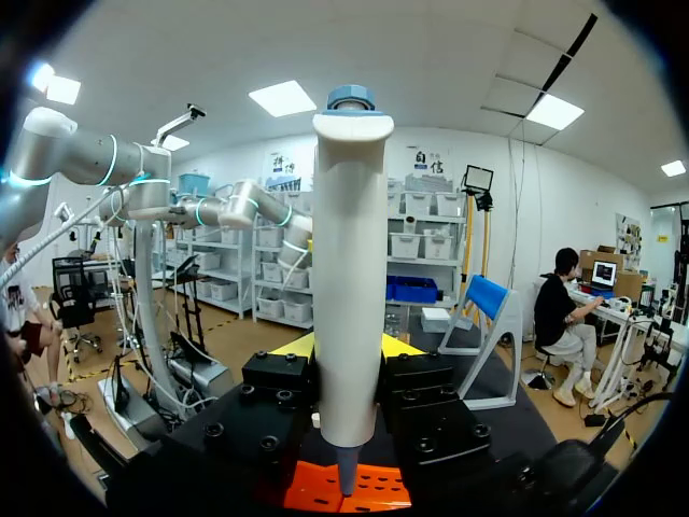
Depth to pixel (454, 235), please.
Approximately 238.7 cm.
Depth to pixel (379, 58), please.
Depth: 139.7 cm.
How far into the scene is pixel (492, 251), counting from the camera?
It's 237.5 cm away.
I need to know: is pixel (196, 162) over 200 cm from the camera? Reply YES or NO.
YES
